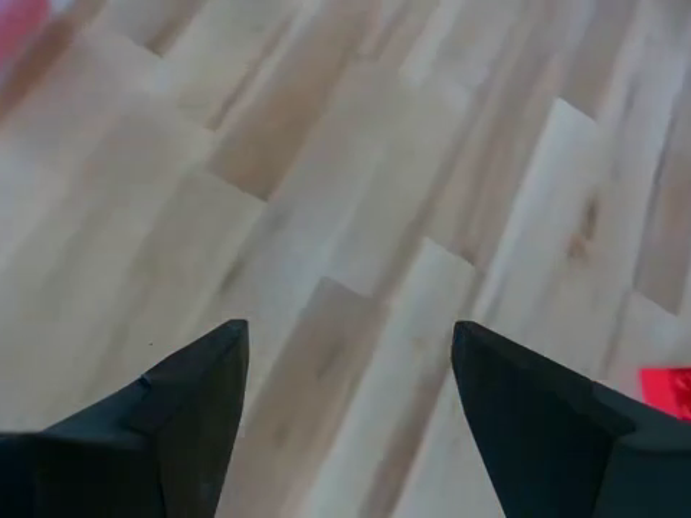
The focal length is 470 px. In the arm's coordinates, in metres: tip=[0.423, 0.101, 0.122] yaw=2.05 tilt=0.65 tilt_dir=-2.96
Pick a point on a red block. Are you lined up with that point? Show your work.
Red block: pixel (680, 389)
Going straight down, the gripper lands at: (282, 370)
Offset right in the picture ≈ 0.245 m
Offset up in the picture ≈ -0.010 m
Picture right, in the arm's axes = (cos(yaw), sin(yaw)) = (cos(2.05), sin(2.05)) = (-0.461, 0.887)
Picture up, in the arm's axes = (-sin(yaw), cos(yaw)) = (-0.887, -0.461)
Move = offset right × picture right + offset up × picture up = 0.245 × (-0.461, 0.887) + (-0.010) × (-0.887, -0.461) = (-0.104, 0.222) m
New position = tip + move = (0.423, 0.101) + (-0.104, 0.222) = (0.319, 0.323) m
Distance to move = √((-0.104)² + 0.222²) = 0.245 m
Lined up (within 0.02 m)? 0.245 ≥ 0.02, so no
